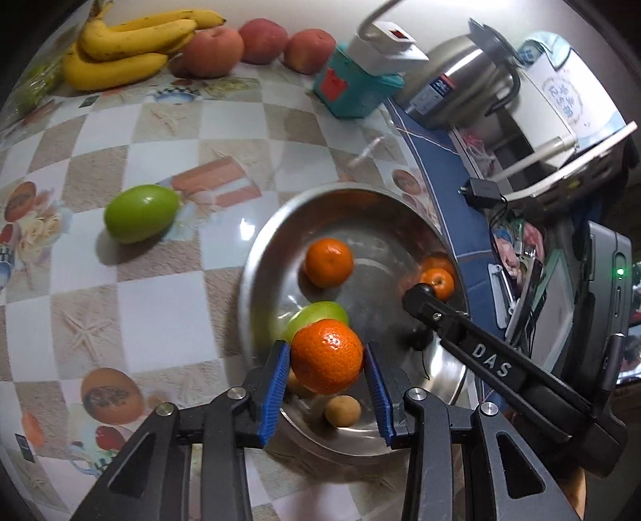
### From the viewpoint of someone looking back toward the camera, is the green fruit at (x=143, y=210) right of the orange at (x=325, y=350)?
yes

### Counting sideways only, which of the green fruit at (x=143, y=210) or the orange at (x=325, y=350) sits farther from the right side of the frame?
the green fruit

